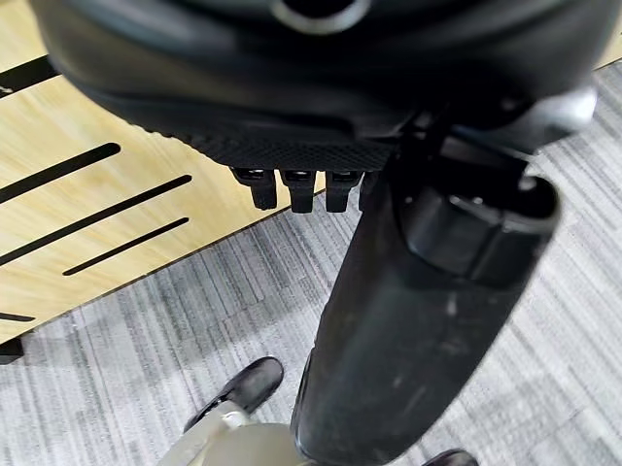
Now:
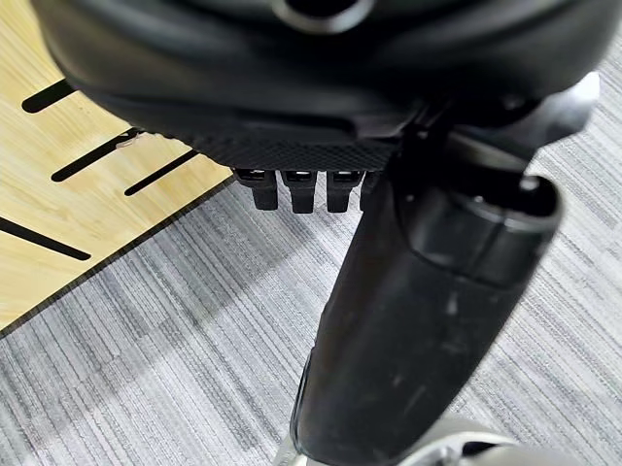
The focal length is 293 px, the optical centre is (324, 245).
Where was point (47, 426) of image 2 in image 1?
[198, 347]
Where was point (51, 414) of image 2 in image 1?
[203, 337]
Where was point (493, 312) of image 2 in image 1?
on the gripper
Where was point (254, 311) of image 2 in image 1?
hidden
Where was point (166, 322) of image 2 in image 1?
[304, 279]
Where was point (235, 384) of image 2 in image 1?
hidden
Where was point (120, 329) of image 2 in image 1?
[265, 277]
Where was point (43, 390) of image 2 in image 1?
[198, 316]
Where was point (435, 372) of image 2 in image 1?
on the gripper
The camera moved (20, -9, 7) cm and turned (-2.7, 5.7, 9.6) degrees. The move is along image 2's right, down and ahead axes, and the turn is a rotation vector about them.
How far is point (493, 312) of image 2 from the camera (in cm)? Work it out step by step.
In image 1: it moves with the camera, so can't triangulate
Estimated depth ≈ 5.4 cm
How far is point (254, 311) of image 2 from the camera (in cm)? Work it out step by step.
In image 1: hidden, so can't triangulate
Estimated depth ≈ 56.8 cm
